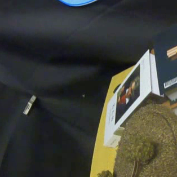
Input: how far away is point [159, 83] from the camera in this shot
Output: 34.4 cm
Input: how far away is point [100, 61] from the camera in this shot
Output: 83.0 cm
Input: how far away is point [174, 105] from the camera in this shot
Output: 32.5 cm
Input: how far away is point [72, 111] from the camera in this shot
Output: 102.1 cm
Input: how far away is point [176, 25] from the camera in this shot
Output: 46.9 cm
Input: how far away is point [101, 71] from the camera in this shot
Output: 87.6 cm
Input: Tell me if point [85, 173] is nearer to the camera than 160 cm.
Output: yes
Input: I need the actual distance from point [100, 61] to point [174, 105], not the on-screen one.
Output: 54.5 cm
